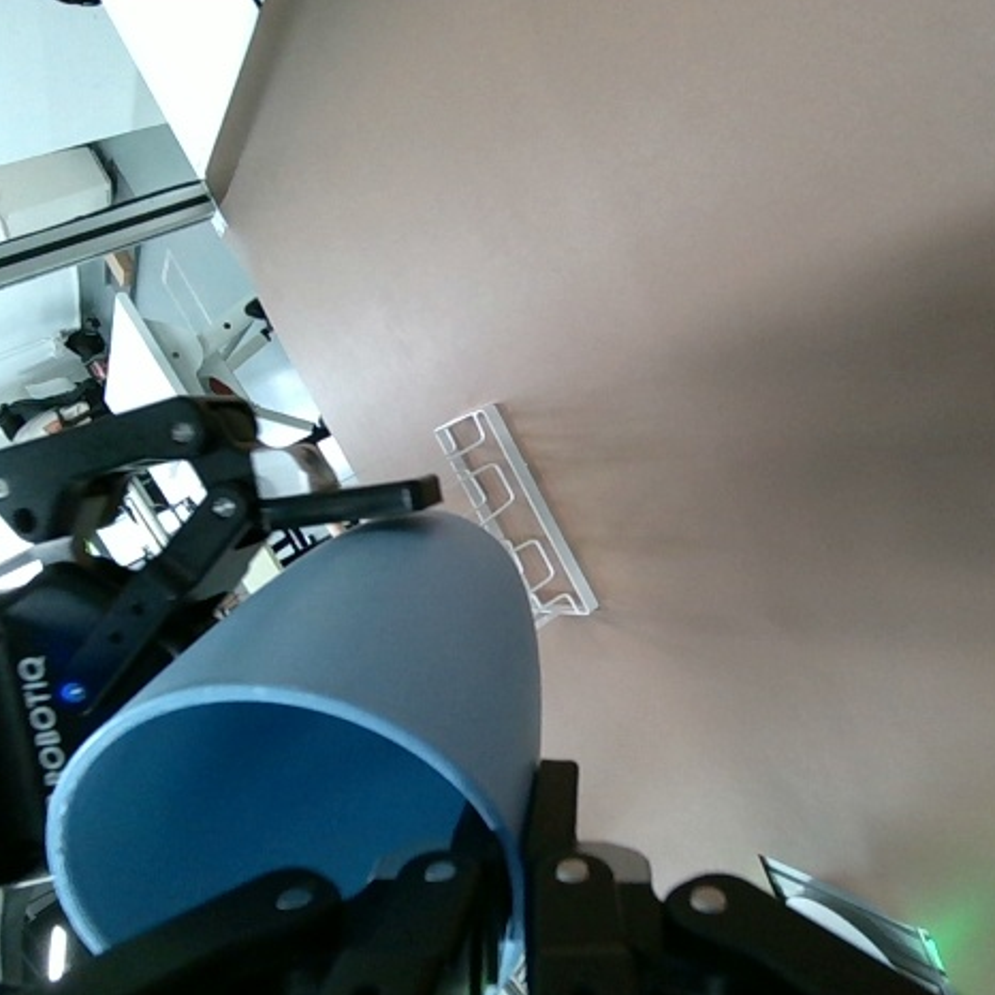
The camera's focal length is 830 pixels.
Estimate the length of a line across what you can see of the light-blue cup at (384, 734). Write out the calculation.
Physical size ≈ 7.3 cm
Opposite edges: (104, 726), (539, 739)
Size in the image = √((539 - 104)² + (739 - 726)²) = 435 px
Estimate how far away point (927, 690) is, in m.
0.53
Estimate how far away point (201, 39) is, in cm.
88.3
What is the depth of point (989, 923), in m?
0.60
